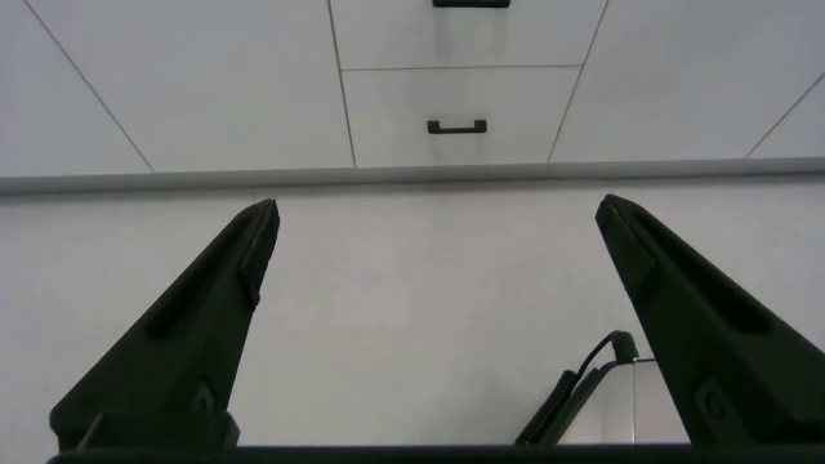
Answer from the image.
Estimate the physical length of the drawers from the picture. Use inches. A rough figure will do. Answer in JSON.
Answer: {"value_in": 14}
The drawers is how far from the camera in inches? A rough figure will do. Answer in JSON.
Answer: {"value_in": 26}
